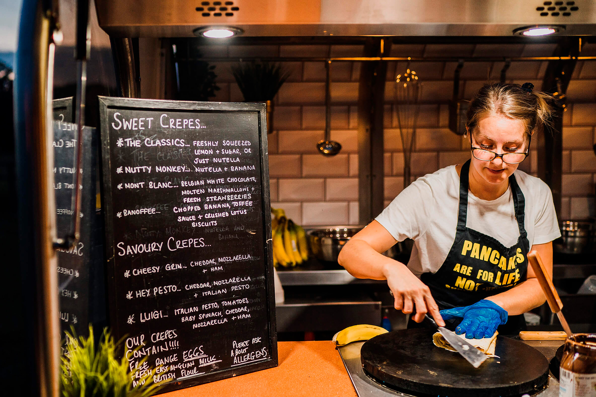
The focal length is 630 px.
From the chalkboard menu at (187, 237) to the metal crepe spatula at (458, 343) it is 0.58 metres.
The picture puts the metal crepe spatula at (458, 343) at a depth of 1.25 metres.
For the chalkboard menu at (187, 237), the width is 0.33 metres.
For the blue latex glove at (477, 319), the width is 0.08 metres.
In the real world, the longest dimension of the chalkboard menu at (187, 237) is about 0.57 metres.
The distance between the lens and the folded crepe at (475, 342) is 1.27 metres.
